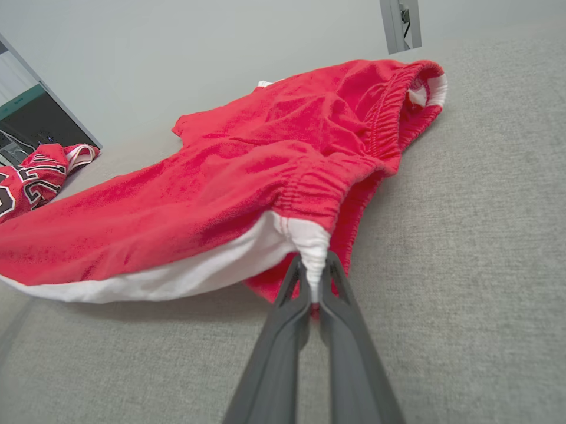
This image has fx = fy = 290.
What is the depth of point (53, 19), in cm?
68.7
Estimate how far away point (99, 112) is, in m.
0.881
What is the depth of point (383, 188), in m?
0.168
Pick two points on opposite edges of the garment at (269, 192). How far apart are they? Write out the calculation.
Real size ≈ 27.0 cm
Opposite edges: (18, 288), (415, 138)
Apparent size = √((415 − 18)² + (288 − 138)²) = 424 px
